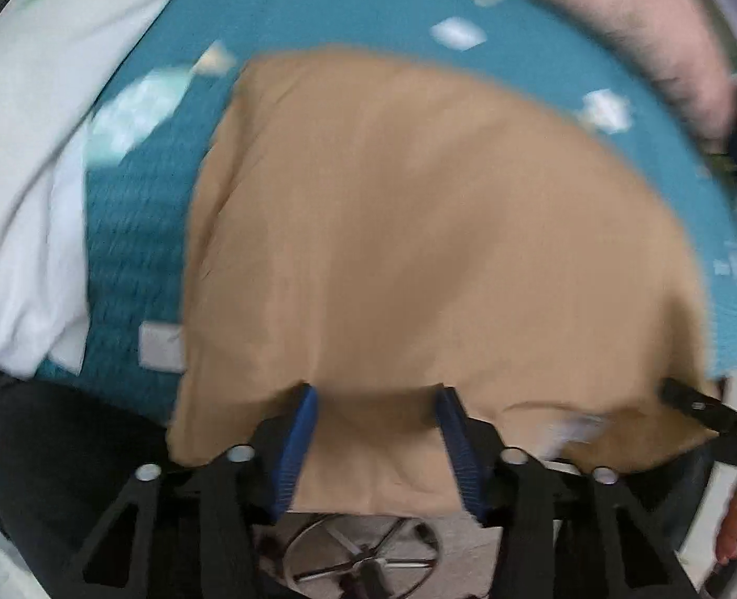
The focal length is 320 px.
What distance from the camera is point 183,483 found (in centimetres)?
6.2

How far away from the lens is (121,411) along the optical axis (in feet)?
0.48

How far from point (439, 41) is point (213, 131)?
0.22 metres

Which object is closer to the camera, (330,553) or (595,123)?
(595,123)

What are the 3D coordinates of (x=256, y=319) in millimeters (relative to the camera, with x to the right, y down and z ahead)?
(-45, 8, 124)

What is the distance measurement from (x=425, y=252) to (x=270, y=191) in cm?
7.1

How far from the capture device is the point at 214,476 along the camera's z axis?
6.4cm

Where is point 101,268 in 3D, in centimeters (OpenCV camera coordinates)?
(-17.1, -2.2, 15.3)

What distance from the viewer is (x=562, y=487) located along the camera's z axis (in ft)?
0.20

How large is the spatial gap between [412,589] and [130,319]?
0.75 m

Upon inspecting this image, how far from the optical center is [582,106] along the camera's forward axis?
0.883ft

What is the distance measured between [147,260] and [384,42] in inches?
9.84

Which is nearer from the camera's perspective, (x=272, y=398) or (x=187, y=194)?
(x=272, y=398)

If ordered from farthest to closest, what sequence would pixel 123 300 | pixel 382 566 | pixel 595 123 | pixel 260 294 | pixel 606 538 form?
pixel 382 566 > pixel 595 123 > pixel 123 300 > pixel 260 294 > pixel 606 538

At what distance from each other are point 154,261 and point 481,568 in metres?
1.19

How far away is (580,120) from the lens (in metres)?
0.26

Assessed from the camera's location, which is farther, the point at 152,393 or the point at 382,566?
the point at 382,566

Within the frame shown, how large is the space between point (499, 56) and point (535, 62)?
6.0cm

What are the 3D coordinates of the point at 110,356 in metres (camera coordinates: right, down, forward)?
(-0.161, 0.033, 0.150)

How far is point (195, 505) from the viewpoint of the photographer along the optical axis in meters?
0.06

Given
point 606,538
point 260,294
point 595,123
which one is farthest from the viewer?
point 595,123

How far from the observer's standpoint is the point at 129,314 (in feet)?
0.51

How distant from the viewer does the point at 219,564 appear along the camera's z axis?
1.54 inches
